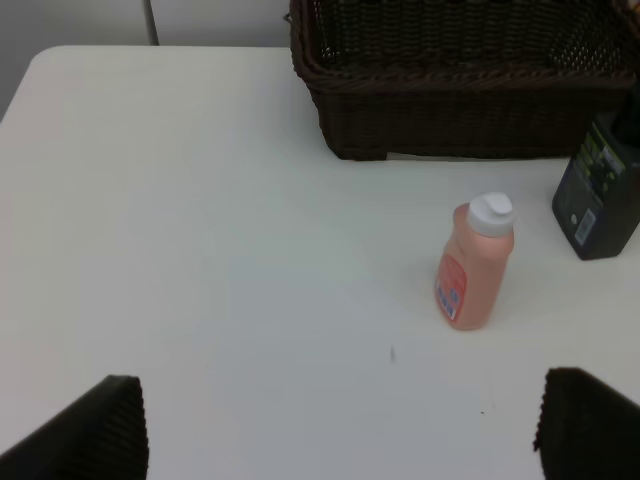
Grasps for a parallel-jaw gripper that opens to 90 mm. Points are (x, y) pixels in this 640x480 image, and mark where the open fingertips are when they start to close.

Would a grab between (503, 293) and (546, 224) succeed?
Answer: No

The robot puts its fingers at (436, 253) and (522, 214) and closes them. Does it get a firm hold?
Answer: Yes

